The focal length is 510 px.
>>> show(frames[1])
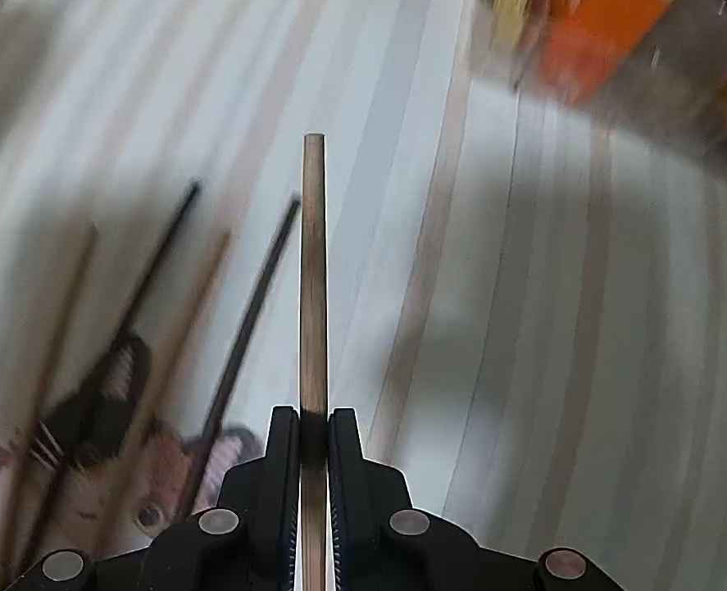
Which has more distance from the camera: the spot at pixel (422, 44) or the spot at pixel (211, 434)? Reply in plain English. Looks like the spot at pixel (422, 44).
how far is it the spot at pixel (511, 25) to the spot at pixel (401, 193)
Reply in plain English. Somewhere around 113 millimetres.
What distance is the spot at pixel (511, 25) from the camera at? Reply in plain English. It's 235 millimetres away.
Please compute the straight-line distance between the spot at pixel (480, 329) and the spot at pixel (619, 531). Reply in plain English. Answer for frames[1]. 127 millimetres or so.
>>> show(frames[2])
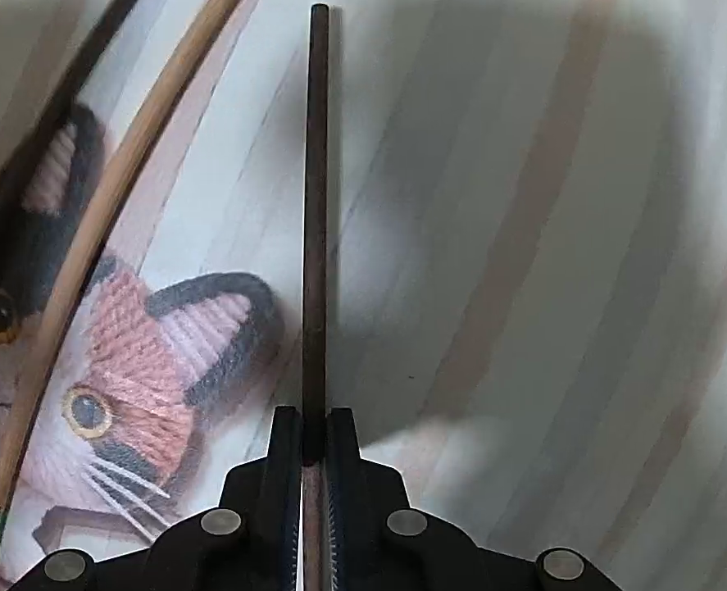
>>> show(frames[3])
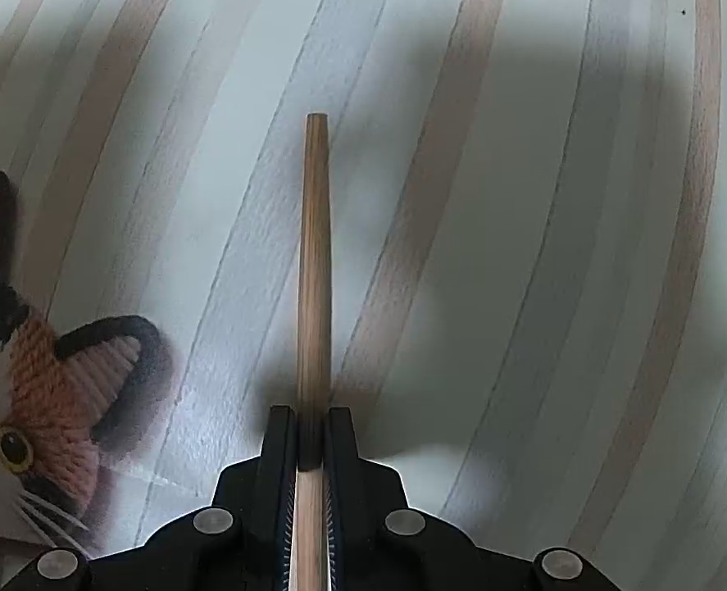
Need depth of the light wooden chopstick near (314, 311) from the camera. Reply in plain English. Its depth is about 127 millimetres.
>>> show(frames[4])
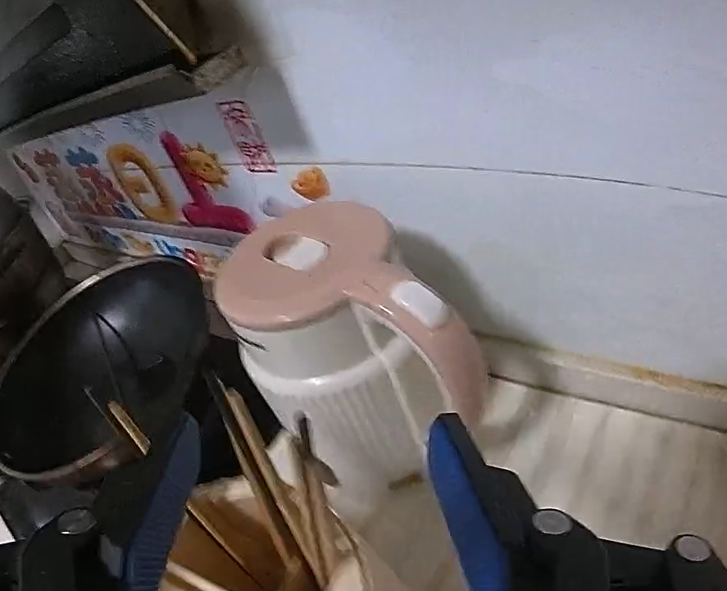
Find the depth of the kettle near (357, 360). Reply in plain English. About 325 millimetres from the camera.
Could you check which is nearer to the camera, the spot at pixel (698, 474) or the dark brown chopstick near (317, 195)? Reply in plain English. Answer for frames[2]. The dark brown chopstick near (317, 195).
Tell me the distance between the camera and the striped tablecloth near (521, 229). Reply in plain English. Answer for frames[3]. Roughly 143 millimetres.
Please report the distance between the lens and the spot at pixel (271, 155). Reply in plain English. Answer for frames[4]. Looks like 461 millimetres.
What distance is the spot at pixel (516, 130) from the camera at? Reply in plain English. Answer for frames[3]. Roughly 142 millimetres.
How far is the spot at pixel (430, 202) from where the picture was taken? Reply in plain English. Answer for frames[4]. Close to 403 millimetres.
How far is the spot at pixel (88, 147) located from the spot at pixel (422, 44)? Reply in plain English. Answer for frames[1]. 199 millimetres
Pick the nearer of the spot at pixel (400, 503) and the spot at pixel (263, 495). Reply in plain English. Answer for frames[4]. Closer: the spot at pixel (263, 495)
